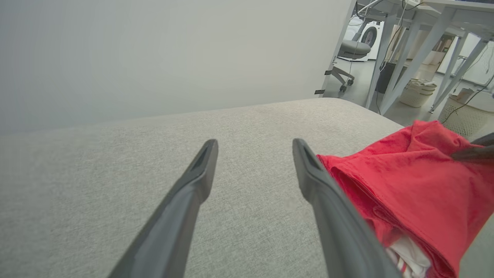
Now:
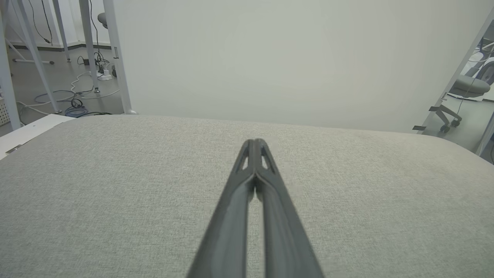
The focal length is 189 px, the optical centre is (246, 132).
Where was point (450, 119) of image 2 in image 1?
[345, 80]
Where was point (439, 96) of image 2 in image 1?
[330, 60]
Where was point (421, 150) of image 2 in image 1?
[316, 113]
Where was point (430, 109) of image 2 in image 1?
[325, 73]
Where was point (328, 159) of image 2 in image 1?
[222, 145]
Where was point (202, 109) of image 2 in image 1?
[82, 114]
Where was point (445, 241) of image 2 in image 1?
hidden
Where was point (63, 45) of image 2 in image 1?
out of view
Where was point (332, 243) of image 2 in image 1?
[217, 256]
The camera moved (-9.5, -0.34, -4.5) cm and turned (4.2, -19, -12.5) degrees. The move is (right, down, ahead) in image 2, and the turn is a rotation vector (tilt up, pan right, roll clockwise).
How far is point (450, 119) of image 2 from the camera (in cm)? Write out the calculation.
Match in image 1: (345, 80)
Lens distortion: too large to triangulate
Depth by eye ≈ 172.0 cm
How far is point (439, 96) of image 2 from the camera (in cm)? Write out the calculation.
Match in image 1: (330, 60)
Lens distortion: too large to triangulate
Depth by eye ≈ 70.7 cm
